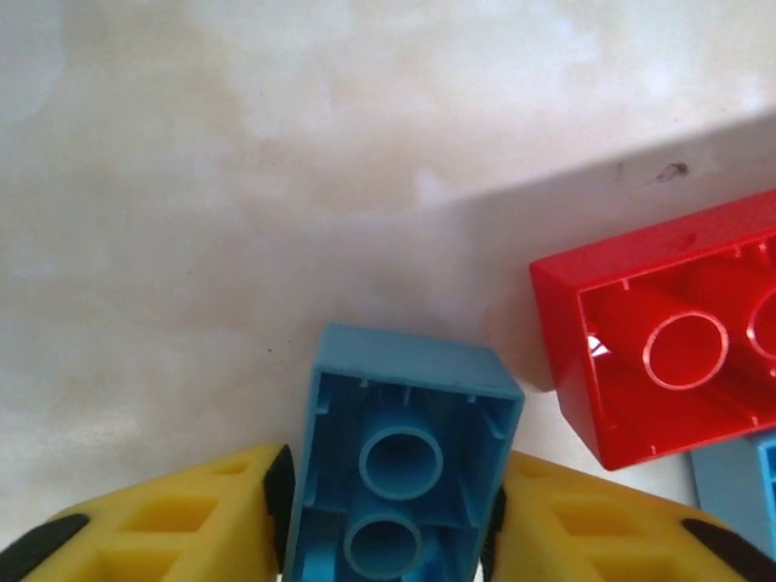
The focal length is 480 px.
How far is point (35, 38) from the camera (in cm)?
7.8
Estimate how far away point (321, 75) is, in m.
0.080
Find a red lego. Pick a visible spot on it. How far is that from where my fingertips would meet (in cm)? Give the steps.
Where the fingertips would meet: at (384, 469), depth ~ 9.4 cm
Red lego: at (658, 314), depth ~ 6.9 cm
Forward = object depth - fingertip depth = 6.9 - 9.4 = -2.5 cm
Right of the fingertips ~ 4.0 cm
Down from the fingertips ~ -3.1 cm
Straight-line distance = sqrt(forward**2 + right**2 + down**2) = sqrt((-2.5)**2 + 4.0**2 + (-3.1)**2) = 5.6 cm
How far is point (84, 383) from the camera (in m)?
0.093
